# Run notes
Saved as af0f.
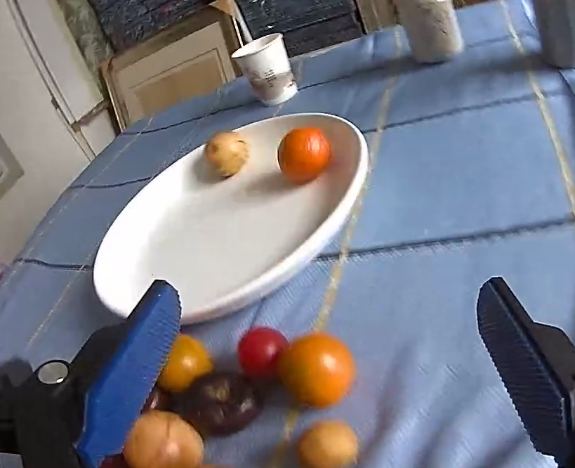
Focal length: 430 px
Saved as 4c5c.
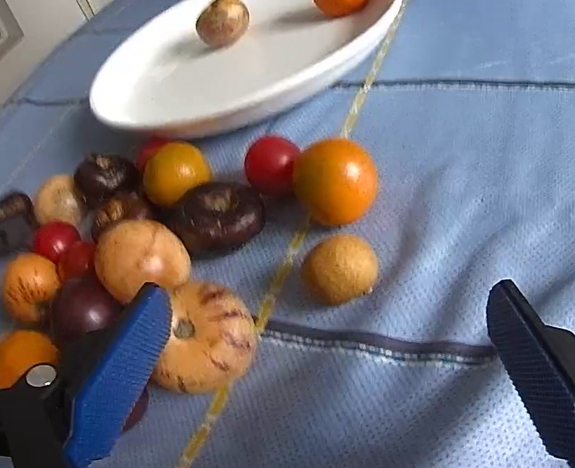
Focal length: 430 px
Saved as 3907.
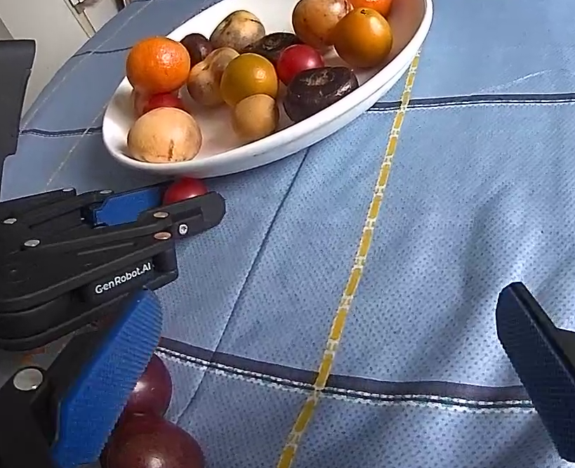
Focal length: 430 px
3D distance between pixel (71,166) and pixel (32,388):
33.6 centimeters.
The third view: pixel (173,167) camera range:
22.2 centimeters.
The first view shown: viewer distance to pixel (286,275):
26.2 centimeters.
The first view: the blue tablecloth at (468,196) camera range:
28.1 centimeters.
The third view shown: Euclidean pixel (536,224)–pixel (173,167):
18.0 centimeters.
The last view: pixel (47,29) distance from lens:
123.8 centimeters.
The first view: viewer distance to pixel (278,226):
34.3 centimeters.
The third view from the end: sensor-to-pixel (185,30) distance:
138.0 centimeters.
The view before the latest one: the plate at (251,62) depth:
31.1 centimeters.
